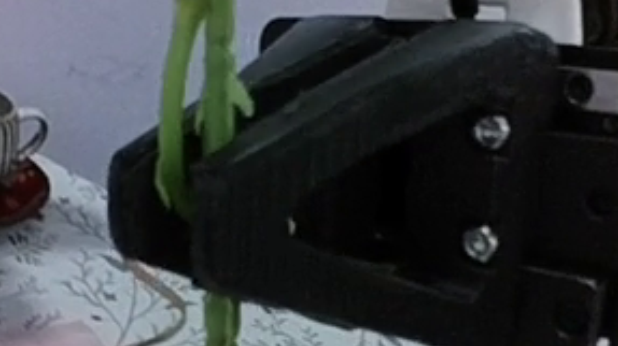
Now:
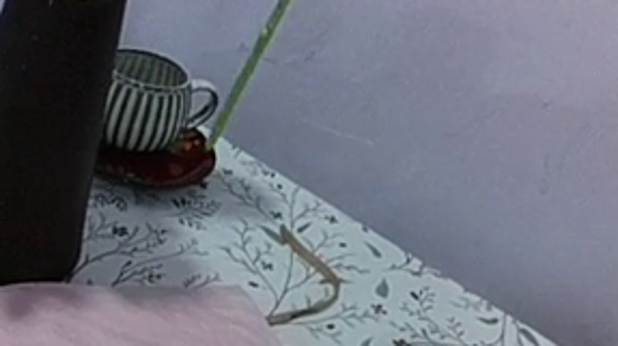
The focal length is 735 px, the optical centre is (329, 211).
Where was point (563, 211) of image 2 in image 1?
hidden
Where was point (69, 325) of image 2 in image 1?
out of view
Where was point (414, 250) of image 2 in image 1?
hidden
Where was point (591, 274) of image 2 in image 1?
hidden
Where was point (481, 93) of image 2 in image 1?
hidden
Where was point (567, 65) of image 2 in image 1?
hidden
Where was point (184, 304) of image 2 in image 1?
out of view
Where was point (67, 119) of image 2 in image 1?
out of view
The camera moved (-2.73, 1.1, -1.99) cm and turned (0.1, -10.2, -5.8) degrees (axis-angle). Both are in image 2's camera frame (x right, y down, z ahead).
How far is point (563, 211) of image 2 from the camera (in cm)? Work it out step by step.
Match in image 1: hidden, so can't triangulate
Depth by eye ≈ 71.0 cm
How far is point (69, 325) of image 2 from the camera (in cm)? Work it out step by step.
Match in image 1: out of view, so can't triangulate
Depth by eye ≈ 45.5 cm
